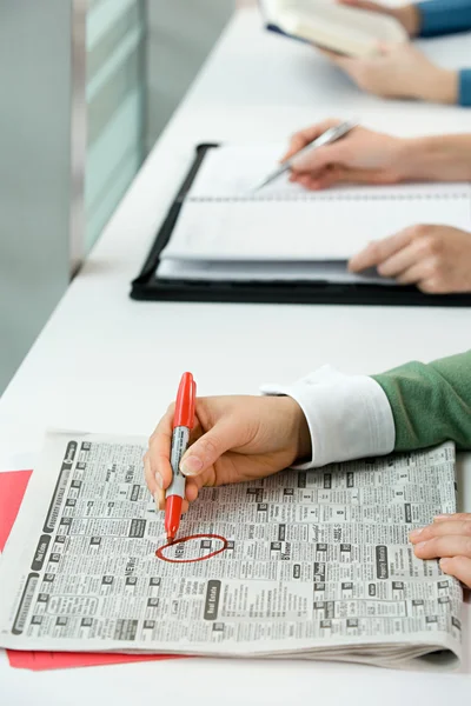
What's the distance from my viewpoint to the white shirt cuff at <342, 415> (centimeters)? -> Approx. 117.3 centimeters
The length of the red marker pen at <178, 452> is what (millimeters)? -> Approx. 120 millimeters
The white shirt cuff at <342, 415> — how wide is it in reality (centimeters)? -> Approx. 8.3 centimeters
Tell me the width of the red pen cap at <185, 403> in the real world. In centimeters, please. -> Approx. 1.2 centimeters
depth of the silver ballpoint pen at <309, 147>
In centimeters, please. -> Approx. 171.0 centimeters
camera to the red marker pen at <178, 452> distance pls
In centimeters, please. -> Approx. 110.9 centimeters
